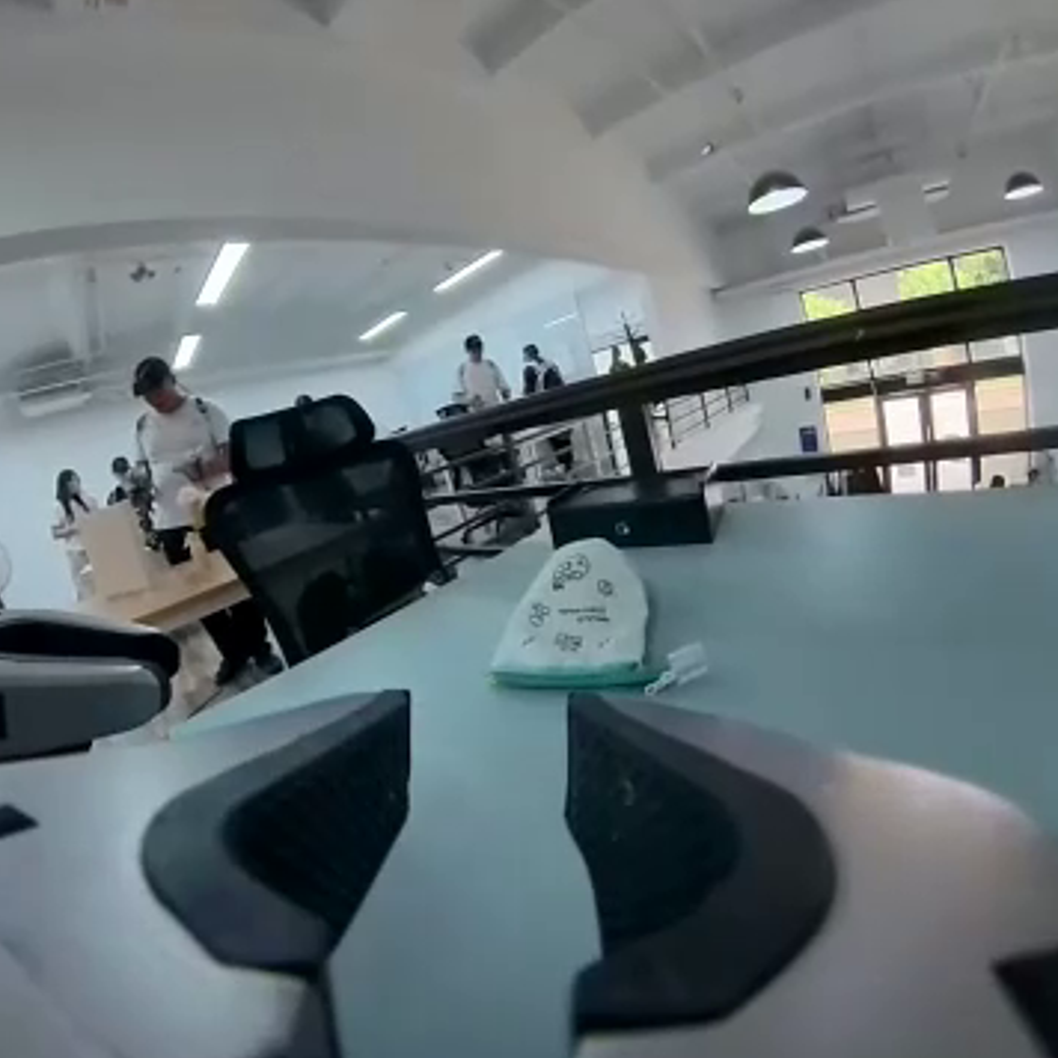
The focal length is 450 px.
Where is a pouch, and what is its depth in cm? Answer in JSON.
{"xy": [575, 610], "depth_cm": 43.6}
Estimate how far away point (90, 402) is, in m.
4.138
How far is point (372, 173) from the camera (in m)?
2.308
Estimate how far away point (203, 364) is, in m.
4.652
